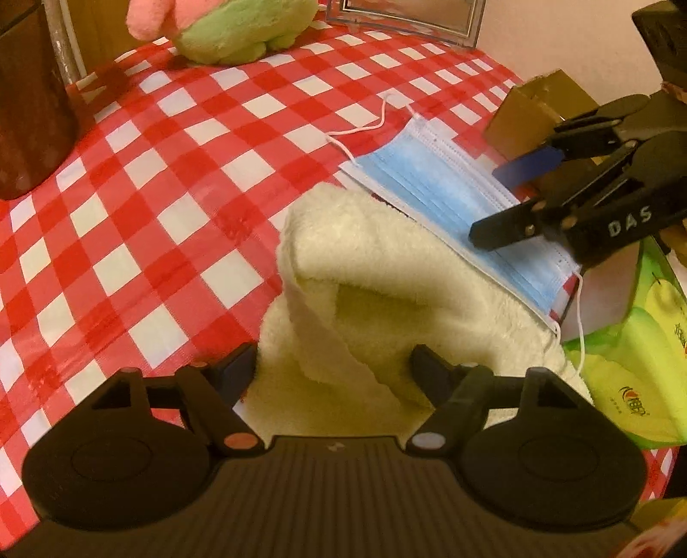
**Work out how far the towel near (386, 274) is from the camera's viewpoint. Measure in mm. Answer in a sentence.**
The depth of the towel near (386, 274) is 149 mm.

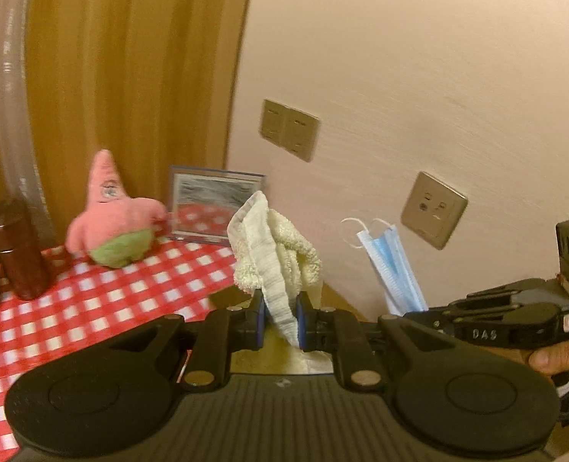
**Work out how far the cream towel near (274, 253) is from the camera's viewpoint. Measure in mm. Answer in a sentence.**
The depth of the cream towel near (274, 253) is 138 mm.

